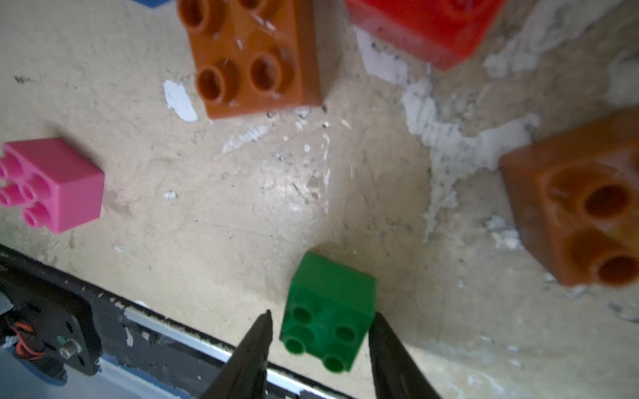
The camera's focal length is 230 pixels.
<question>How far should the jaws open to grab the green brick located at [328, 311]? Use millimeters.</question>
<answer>Best guess: 31 mm.</answer>
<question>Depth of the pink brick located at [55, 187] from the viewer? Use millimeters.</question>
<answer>The camera is 101 mm from the pink brick located at [55, 187].</answer>
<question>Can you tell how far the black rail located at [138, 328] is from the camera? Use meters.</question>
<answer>I'd say 0.158 m.</answer>
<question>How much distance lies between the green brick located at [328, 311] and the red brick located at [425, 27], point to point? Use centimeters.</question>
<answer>Around 8.3 cm.</answer>
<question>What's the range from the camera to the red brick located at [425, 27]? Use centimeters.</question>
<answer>I'd estimate 4.9 cm.</answer>
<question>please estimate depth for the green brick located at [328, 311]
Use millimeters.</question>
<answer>Its depth is about 82 mm.</answer>
